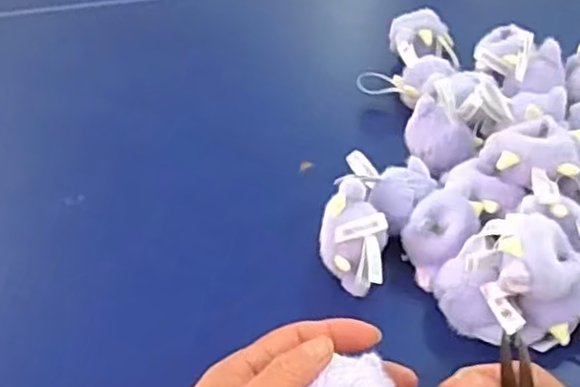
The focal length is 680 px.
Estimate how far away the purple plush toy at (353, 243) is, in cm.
47.6
